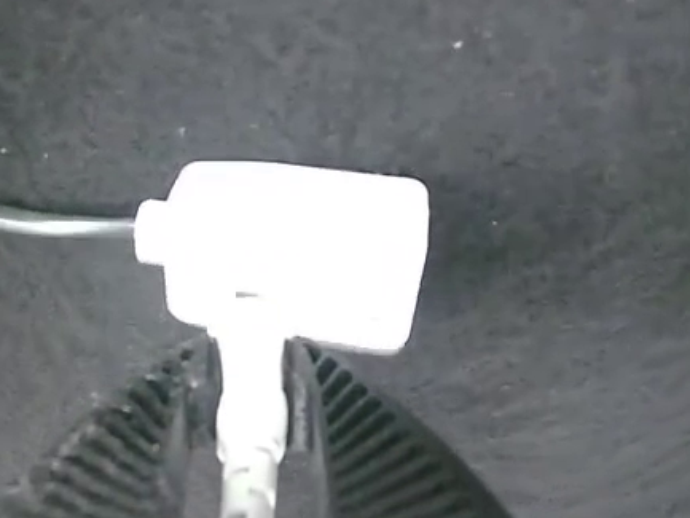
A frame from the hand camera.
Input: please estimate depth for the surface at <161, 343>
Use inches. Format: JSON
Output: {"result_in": 6.6}
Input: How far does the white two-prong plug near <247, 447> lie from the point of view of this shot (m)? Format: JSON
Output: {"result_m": 0.118}
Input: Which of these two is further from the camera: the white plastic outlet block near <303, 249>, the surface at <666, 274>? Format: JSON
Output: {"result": "surface at <666, 274>"}
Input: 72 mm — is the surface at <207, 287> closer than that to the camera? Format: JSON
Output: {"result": false}
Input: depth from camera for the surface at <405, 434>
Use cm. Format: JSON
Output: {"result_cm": 10.5}
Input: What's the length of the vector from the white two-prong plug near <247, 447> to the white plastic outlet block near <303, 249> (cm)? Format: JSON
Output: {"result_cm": 3.6}
